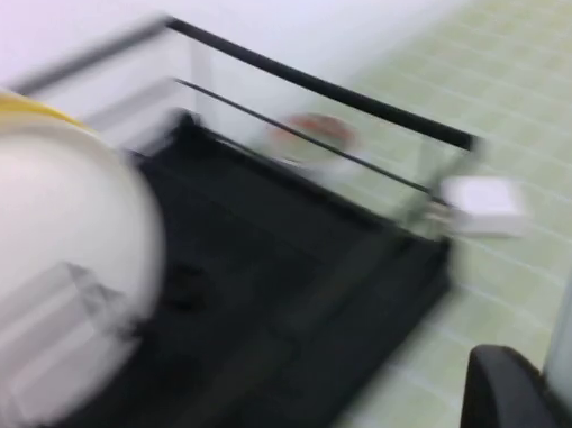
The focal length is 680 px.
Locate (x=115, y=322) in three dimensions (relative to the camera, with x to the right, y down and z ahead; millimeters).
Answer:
(-119, 76, 470)

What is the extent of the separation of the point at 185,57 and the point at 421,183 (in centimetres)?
25.5

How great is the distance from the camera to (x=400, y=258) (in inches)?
21.27

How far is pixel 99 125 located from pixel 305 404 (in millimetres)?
287

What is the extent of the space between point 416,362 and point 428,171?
238 mm

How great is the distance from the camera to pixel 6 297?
0.401 m

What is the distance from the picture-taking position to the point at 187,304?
53.9cm

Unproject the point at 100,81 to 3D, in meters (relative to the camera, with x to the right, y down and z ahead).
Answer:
(-0.149, -0.107, 0.550)

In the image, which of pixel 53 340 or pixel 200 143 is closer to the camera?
pixel 53 340

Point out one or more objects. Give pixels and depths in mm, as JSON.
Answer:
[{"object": "white block", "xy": [483, 206], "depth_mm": 630}, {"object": "cream-white plate", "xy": [28, 288], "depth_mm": 411}]

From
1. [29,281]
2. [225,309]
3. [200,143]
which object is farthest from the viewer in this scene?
[200,143]

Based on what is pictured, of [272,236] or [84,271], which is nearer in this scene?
[84,271]

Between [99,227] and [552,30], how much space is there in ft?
2.293

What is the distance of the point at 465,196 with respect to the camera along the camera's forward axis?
64.4 centimetres

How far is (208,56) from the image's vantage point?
0.625 metres

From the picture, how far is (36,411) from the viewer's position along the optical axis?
436 millimetres

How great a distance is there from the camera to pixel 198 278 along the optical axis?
0.563 meters

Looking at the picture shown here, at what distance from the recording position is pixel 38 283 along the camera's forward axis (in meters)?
0.416
